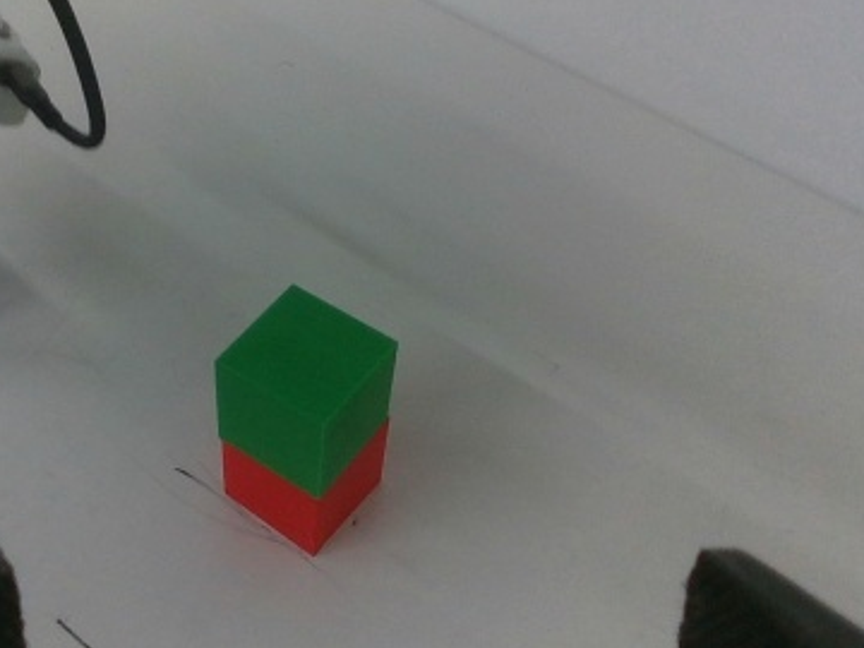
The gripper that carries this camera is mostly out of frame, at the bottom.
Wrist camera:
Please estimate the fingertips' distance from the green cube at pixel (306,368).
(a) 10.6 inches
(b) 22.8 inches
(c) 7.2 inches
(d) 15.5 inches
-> (a) 10.6 inches
